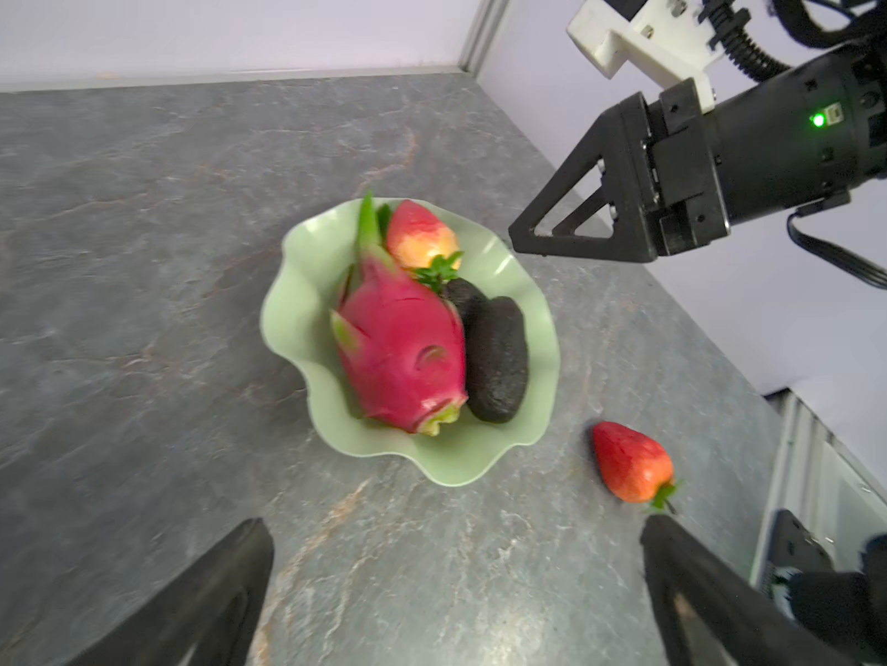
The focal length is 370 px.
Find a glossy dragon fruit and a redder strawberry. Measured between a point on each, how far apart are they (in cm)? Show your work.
Glossy dragon fruit: at (396, 327), depth ≈ 23.4 cm
Redder strawberry: at (636, 468), depth ≈ 31.4 cm
Offset in the image plane ≈ 22.1 cm
Depth offset = 31.4 - 23.4 = 8.0 cm
Straight-line distance = √(offset in the image plane² + depth offset²) = √(22.1² + 8.0²) = 23.5 cm
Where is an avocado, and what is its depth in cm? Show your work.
Location: (495, 343)
Opposite edges: (496, 297), (496, 423)
Apparent size = 423 - 297 = 126 px
Actual size ≈ 9.0 cm
Distance from the camera = focal length · actual size / apparent size = 370 · 9.0 / 126 = 26.4 cm
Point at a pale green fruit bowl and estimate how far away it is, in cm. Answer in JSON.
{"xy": [455, 456], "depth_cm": 25.2}
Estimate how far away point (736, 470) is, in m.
0.43
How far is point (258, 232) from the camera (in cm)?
33.1
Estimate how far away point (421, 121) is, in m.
0.51
